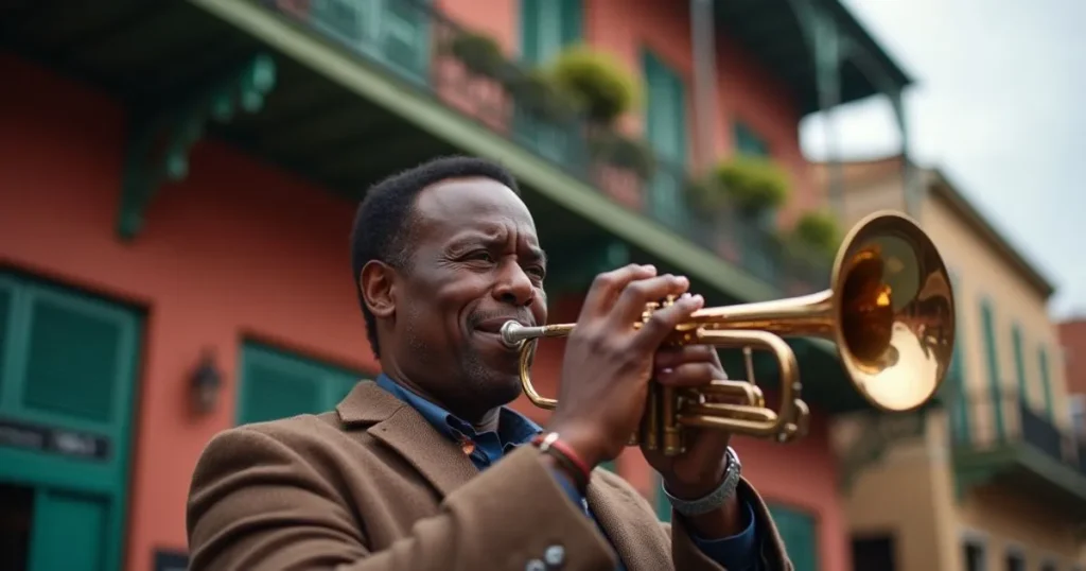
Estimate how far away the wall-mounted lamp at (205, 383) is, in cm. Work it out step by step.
Opposite edges: (205, 351), (205, 415)
True span: about 37.6 cm
Span in pixels = 415 - 351 = 64 px
Focal length: about 1150 px
Depth = focal length * true span / span in pixels = 1150 * 37.6 / 64 = 675.6 cm
